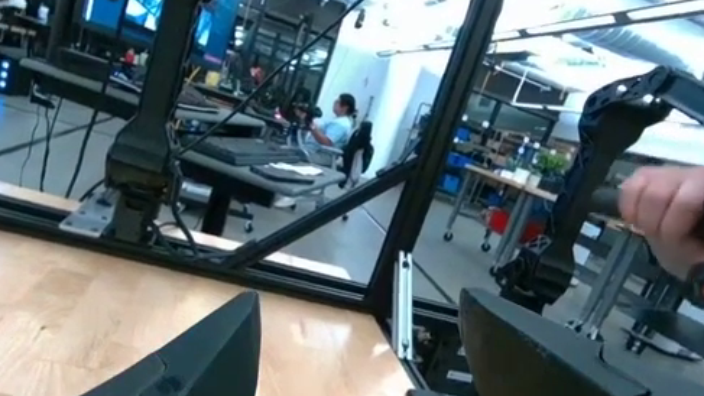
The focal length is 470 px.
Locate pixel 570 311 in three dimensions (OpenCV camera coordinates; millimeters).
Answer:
(1711, 899, 3780)

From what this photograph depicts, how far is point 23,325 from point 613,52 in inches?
201.53

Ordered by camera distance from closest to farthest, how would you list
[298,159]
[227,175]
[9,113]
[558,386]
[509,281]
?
[558,386] → [509,281] → [227,175] → [298,159] → [9,113]

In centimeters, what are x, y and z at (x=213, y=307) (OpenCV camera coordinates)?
(-16.5, 13.0, 53.9)

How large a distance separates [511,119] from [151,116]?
4.89 m

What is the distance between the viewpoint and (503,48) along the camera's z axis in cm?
490.8

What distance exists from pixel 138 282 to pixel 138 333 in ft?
0.36

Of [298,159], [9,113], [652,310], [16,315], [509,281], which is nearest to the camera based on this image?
[16,315]

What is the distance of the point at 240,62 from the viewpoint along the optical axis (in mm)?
4138

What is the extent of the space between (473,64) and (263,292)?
0.41 meters

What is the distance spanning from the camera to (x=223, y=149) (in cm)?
112.0

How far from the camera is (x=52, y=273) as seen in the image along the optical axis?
0.48m

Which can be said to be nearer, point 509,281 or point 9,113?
point 509,281

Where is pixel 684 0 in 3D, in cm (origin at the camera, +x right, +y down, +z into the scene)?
(251.1, -149.2, 383.2)

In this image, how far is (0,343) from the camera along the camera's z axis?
350mm

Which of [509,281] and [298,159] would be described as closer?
[509,281]

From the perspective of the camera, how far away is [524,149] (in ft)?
16.16

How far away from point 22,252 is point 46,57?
33.39 inches

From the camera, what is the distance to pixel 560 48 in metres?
4.82

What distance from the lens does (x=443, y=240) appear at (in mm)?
4828

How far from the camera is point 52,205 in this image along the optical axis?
0.62 meters

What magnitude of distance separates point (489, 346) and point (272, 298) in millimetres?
555

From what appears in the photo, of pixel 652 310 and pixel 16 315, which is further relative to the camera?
pixel 652 310
